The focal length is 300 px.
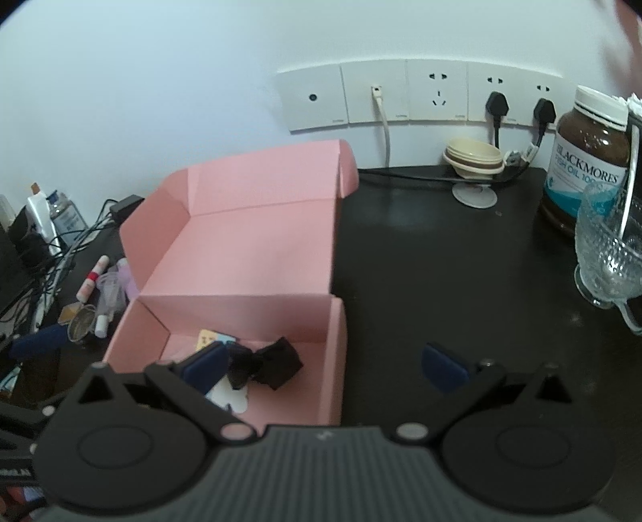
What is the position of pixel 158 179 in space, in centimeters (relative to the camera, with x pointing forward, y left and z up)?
(45.7, 29.5, 16.9)

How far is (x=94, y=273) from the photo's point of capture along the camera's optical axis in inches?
13.07

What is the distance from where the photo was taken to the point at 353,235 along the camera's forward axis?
1.019ft

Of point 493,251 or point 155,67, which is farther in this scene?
point 155,67

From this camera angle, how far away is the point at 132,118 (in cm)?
37.1

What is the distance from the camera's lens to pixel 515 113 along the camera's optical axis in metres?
0.31

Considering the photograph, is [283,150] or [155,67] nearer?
[283,150]

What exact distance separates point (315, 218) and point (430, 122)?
0.25 meters

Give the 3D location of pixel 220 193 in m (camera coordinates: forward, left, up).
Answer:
(0.279, 0.102, 0.080)

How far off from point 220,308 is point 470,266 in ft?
0.73

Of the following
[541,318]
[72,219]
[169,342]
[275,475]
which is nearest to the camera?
[275,475]

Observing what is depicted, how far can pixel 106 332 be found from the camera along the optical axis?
10.69 inches

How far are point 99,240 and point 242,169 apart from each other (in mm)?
364

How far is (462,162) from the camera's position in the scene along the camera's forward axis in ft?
1.08

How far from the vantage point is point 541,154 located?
341mm

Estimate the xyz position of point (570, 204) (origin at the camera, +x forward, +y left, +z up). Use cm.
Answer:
(22.5, -26.1, 7.2)

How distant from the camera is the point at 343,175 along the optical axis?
257 millimetres

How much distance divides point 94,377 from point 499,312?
0.27 meters

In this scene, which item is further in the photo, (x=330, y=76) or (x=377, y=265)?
(x=330, y=76)

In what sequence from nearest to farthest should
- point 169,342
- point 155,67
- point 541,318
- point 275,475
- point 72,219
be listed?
point 275,475 < point 541,318 < point 169,342 < point 155,67 < point 72,219

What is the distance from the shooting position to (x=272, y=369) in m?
0.19

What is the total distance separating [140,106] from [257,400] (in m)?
0.47

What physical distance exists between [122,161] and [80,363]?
372 mm
